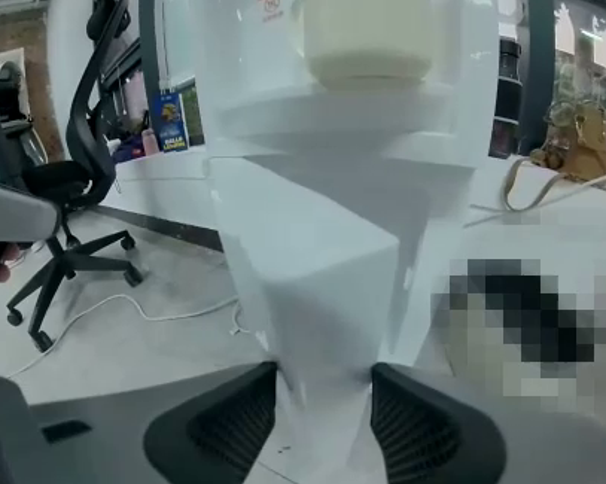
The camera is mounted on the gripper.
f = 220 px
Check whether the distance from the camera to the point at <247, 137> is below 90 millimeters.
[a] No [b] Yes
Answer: [a]
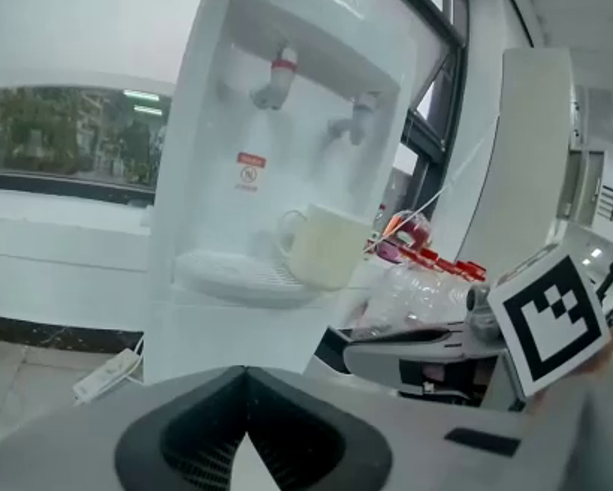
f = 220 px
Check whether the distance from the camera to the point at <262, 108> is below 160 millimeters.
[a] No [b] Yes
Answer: [a]
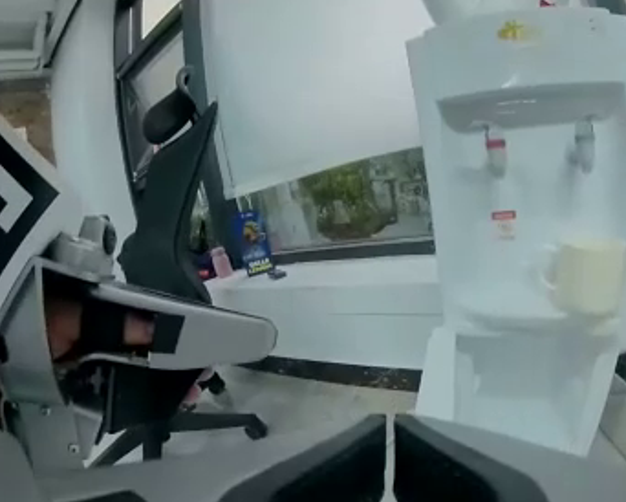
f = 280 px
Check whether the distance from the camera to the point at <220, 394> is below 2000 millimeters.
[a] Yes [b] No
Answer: [a]
